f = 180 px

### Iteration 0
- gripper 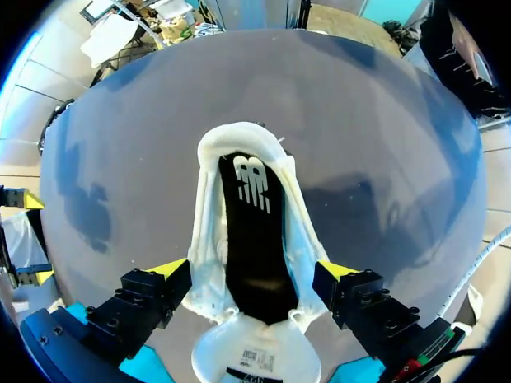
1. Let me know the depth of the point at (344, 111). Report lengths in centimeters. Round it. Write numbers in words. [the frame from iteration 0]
twenty centimetres

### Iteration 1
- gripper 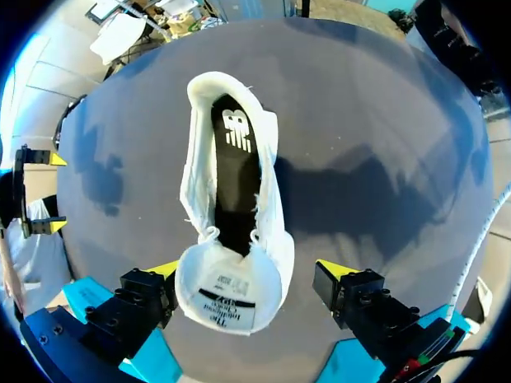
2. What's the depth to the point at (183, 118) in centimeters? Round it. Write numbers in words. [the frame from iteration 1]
twenty-five centimetres
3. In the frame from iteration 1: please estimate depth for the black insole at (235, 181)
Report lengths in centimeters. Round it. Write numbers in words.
twenty centimetres
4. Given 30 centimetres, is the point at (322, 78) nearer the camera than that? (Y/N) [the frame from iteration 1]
Y
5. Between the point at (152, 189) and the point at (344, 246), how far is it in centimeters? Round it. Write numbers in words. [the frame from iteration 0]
twenty-seven centimetres
